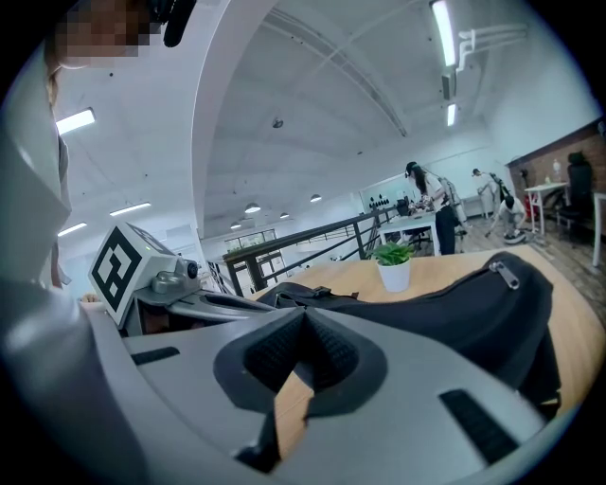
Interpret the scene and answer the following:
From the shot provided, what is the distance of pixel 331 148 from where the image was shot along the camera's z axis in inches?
174.93

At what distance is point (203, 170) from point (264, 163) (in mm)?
3249

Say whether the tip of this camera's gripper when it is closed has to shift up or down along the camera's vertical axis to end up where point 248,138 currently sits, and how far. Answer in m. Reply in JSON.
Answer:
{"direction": "up", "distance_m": 2.597}

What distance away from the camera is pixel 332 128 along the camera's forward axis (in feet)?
11.272

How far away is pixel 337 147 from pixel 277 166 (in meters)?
2.217

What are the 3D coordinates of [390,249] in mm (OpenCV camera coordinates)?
(271, 34, 410)

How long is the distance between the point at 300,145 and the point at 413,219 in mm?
3759

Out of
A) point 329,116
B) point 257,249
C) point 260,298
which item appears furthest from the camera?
point 329,116

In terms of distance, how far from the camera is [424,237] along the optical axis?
9.424 feet

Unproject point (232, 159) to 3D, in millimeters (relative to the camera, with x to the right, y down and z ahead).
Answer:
(-2086, -2303, 3577)

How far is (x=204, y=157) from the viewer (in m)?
1.289

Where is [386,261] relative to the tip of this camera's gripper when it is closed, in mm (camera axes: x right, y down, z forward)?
(274, 22, 317)

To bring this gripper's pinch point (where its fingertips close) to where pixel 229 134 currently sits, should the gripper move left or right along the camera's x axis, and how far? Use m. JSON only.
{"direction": "left", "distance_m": 1.739}

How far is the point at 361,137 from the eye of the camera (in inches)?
160.55

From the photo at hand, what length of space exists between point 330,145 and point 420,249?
4118 millimetres

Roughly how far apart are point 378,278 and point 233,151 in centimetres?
434.9

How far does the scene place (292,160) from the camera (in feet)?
15.234

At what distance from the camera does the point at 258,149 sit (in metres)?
3.584

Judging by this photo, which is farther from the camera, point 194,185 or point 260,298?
point 194,185

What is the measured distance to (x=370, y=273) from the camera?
1.990 feet

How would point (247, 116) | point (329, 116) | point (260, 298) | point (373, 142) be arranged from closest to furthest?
point (260, 298) < point (247, 116) < point (329, 116) < point (373, 142)

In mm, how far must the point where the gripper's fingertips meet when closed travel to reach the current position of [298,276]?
814

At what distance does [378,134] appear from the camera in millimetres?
4017

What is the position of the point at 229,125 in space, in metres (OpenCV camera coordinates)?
(-1.643, -2.495, 2.434)

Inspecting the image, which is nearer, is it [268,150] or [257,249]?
[257,249]

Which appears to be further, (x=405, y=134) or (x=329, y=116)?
(x=405, y=134)

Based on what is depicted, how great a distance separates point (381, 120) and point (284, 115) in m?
2.911
